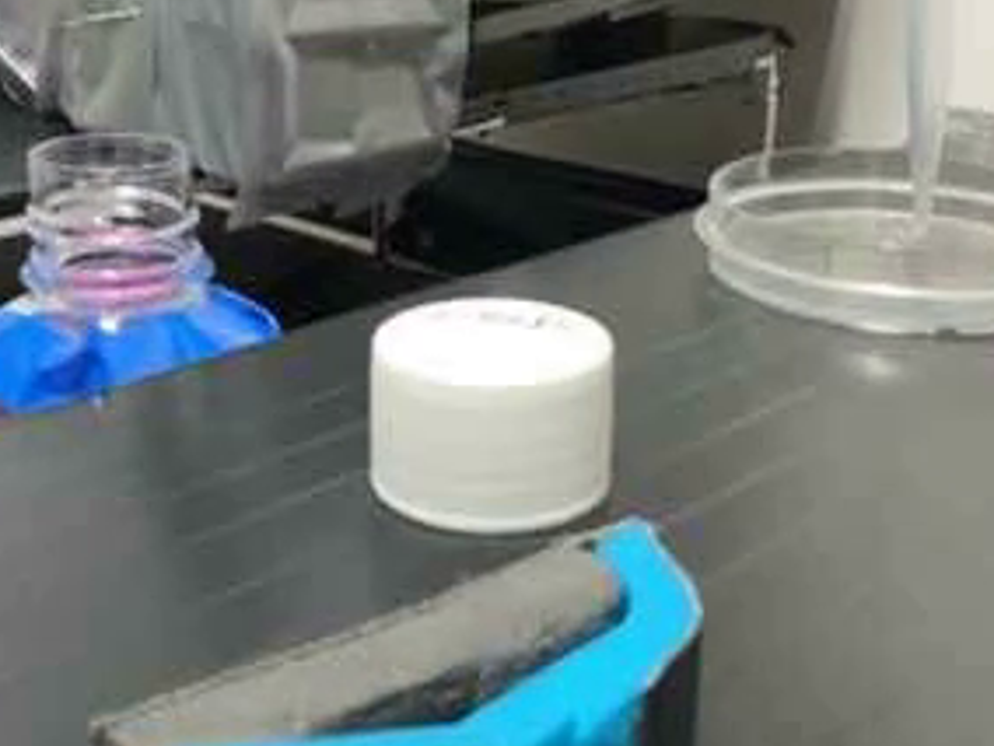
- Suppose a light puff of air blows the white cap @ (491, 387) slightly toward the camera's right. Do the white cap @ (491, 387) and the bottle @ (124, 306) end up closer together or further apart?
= further apart
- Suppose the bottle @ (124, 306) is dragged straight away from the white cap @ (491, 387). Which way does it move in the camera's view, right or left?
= left
